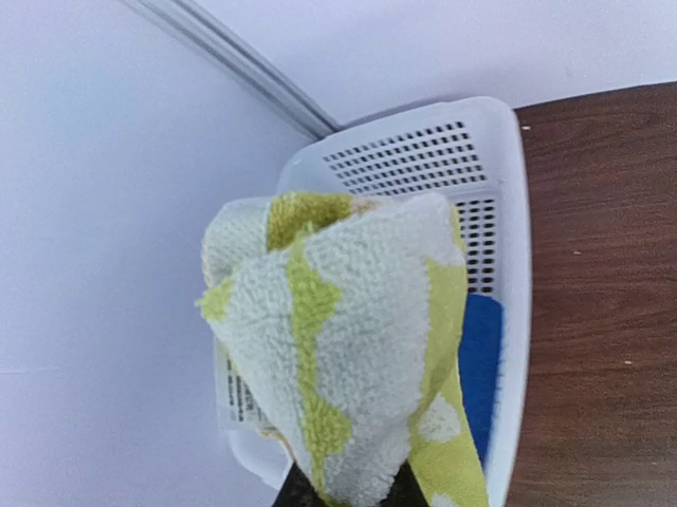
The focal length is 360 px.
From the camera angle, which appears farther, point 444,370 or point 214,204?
point 214,204

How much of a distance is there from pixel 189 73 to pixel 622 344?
0.49 meters

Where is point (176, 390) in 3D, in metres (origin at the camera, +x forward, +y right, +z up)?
(0.283, -0.155, -0.114)

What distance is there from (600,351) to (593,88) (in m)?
0.29

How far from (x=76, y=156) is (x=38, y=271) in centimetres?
9.9

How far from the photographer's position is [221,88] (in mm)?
358

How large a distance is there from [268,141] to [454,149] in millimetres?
228

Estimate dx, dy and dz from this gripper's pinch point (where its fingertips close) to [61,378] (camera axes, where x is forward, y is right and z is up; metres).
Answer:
(0.106, -0.215, -0.033)

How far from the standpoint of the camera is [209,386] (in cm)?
31.5

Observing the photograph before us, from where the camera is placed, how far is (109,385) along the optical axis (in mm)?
231

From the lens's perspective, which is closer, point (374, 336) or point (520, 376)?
point (374, 336)

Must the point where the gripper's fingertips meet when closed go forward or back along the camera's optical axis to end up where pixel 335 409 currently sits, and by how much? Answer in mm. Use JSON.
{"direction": "back", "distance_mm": 30}

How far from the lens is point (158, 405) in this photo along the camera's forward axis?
26.5 cm

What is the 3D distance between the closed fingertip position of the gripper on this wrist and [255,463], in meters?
0.26

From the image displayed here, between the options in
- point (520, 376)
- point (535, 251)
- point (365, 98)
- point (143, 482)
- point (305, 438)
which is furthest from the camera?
point (365, 98)

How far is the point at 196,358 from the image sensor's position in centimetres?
30.9

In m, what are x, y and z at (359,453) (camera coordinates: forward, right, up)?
(0.063, 0.002, -0.037)

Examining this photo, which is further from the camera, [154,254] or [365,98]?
[365,98]

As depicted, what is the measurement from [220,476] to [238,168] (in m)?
0.33

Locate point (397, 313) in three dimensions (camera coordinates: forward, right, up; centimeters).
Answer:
(6.6, 0.9, -0.9)

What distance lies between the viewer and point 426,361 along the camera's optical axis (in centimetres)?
6.9

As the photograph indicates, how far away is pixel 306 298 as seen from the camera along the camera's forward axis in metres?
0.07

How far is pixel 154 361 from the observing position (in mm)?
271

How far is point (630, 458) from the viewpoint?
0.19 metres

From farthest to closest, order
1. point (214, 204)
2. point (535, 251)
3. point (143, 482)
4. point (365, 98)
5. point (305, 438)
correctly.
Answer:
point (365, 98)
point (214, 204)
point (535, 251)
point (143, 482)
point (305, 438)

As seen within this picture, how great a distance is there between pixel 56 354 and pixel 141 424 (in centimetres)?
9.4

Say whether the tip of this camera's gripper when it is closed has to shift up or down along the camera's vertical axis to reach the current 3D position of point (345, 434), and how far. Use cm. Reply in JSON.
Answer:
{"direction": "up", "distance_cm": 2.0}
